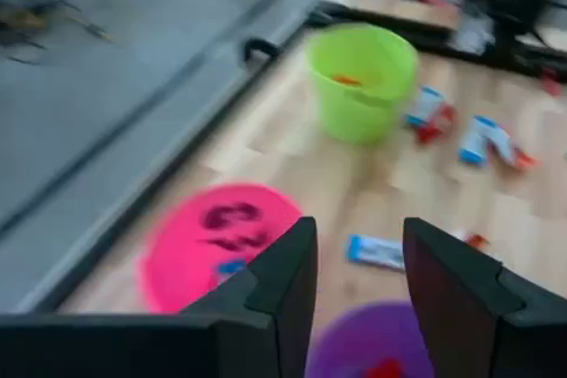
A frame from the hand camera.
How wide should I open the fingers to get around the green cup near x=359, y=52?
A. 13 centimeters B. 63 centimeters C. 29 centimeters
A. 13 centimeters
